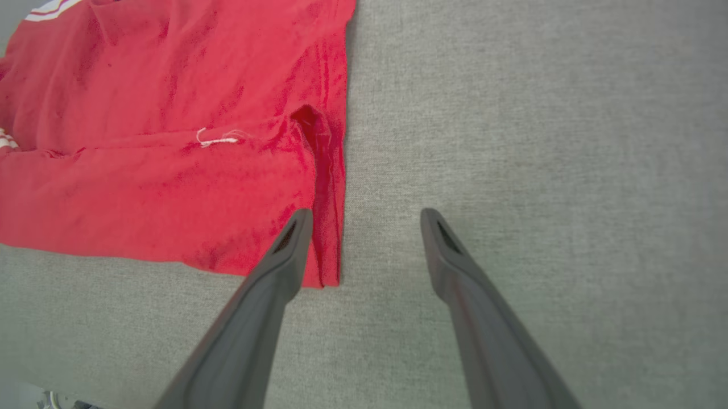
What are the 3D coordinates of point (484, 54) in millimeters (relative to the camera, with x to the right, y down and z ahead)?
(70, -85, 159)

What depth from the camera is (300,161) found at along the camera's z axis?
16.2cm

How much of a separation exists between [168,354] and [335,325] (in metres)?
0.12

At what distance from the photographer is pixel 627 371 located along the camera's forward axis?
0.403 feet

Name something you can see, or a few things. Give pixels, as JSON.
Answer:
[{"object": "loose white thread", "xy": [231, 140]}]

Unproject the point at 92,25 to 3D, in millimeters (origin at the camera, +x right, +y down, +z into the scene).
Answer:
(-234, -152, 228)

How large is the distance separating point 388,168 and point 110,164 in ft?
0.65

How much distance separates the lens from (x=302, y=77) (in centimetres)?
17.6

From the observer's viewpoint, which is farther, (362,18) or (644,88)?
(362,18)

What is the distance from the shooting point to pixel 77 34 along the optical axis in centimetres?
22.7

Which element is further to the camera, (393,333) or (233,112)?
(233,112)

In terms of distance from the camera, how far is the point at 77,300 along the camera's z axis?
19.2 cm

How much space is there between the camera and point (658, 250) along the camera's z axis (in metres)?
0.13

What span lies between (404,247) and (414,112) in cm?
7.7

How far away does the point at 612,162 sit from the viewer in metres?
0.14

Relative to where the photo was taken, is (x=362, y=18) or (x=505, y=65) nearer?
(x=505, y=65)

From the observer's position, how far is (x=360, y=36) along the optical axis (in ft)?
0.58

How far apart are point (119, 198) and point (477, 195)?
23.0 cm
